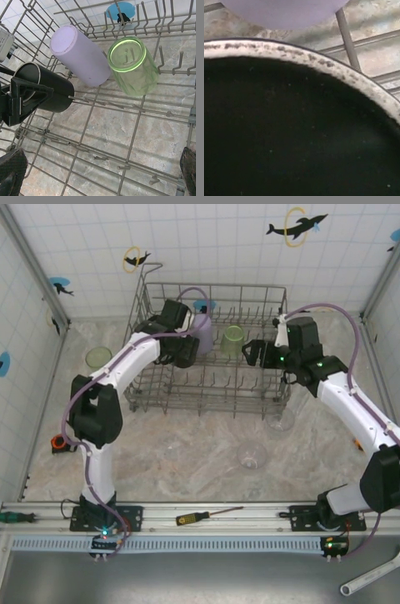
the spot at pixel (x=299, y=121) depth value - 0.09 metres.
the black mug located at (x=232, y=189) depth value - 0.09 metres.
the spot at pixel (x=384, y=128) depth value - 0.09 metres.
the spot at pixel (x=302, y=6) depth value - 0.15 metres.
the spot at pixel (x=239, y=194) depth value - 0.09 metres.
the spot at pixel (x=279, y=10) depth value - 0.16 metres.
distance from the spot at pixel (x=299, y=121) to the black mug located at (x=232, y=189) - 0.02 metres.
